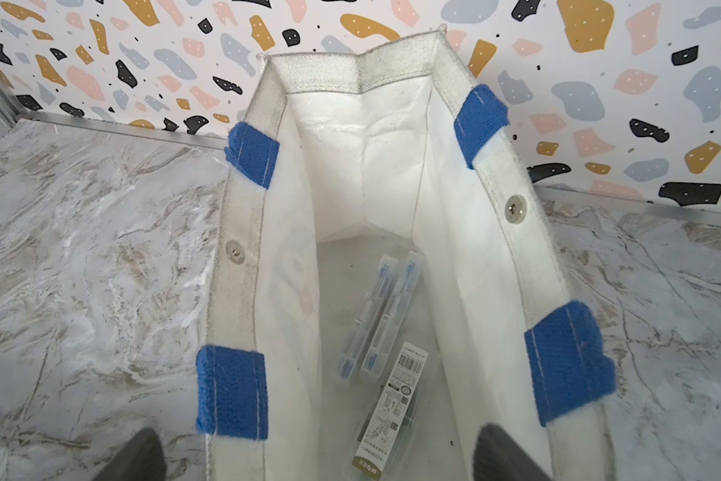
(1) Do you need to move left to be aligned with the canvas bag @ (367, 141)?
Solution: No
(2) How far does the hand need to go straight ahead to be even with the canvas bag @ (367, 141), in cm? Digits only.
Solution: 27.7
